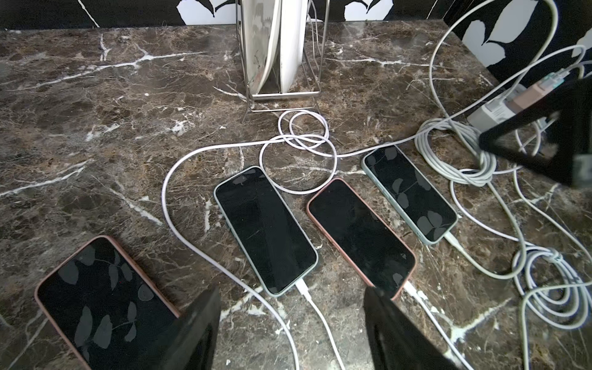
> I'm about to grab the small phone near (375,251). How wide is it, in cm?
7.5
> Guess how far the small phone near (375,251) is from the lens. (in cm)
26.9
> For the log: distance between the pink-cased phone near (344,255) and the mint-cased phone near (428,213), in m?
0.145
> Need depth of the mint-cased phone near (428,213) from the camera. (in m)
0.303
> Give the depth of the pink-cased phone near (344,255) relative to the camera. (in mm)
265
